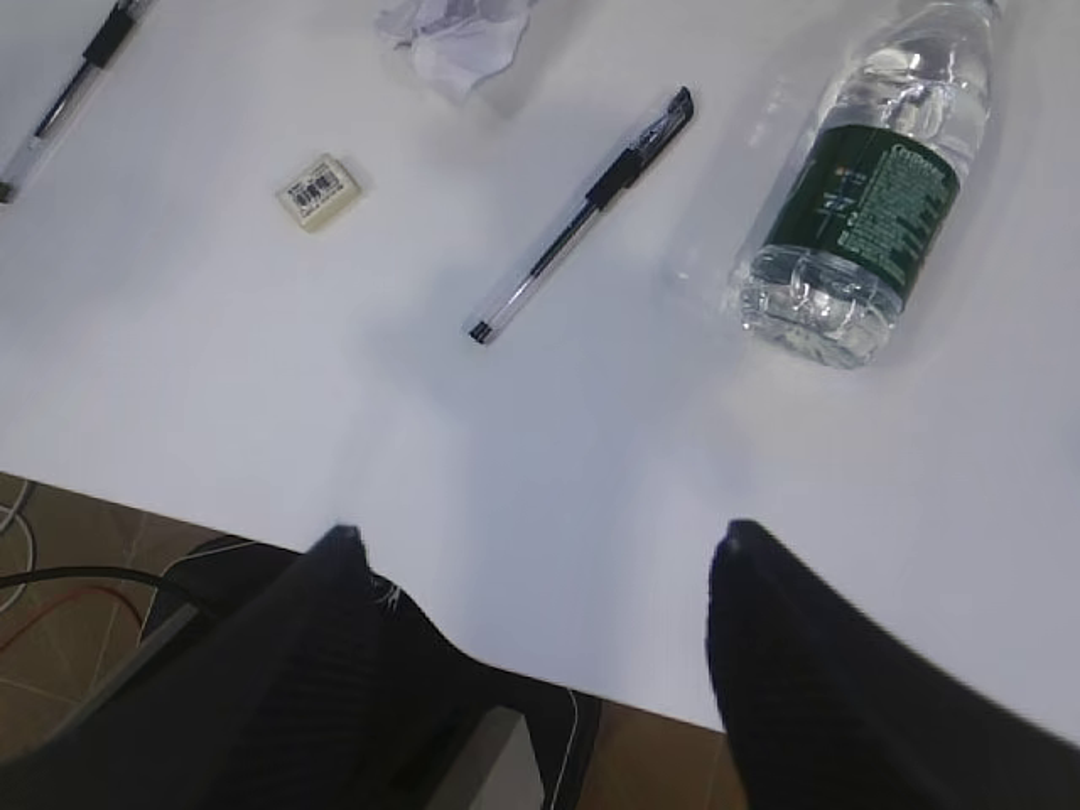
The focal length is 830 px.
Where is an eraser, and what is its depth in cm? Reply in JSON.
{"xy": [318, 189], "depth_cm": 38.9}
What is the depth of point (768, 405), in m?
0.36
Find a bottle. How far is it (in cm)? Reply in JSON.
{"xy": [861, 193], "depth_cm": 31.3}
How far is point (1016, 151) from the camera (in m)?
0.37
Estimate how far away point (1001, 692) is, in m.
0.33
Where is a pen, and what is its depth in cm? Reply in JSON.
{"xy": [583, 221], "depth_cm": 38.0}
